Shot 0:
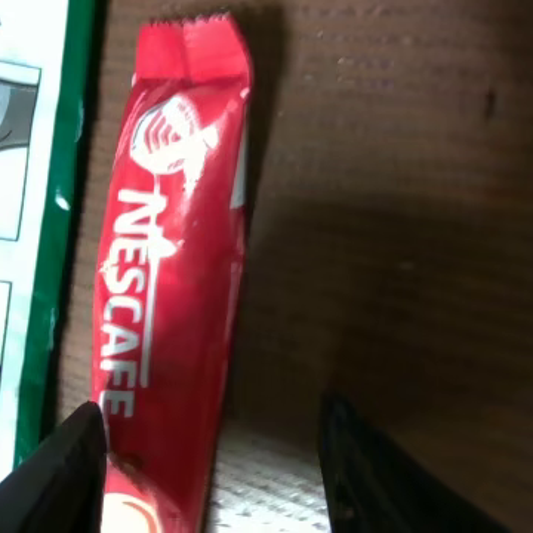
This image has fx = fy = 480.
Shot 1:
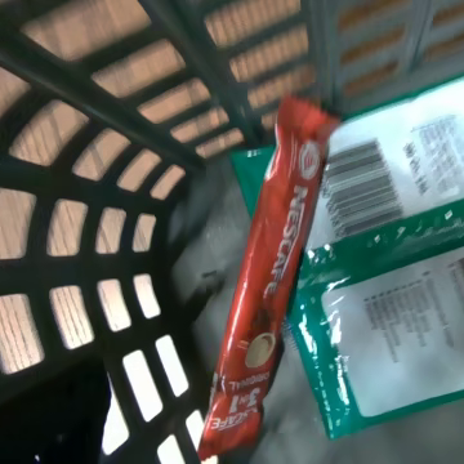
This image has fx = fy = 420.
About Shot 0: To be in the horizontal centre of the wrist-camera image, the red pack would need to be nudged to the right.
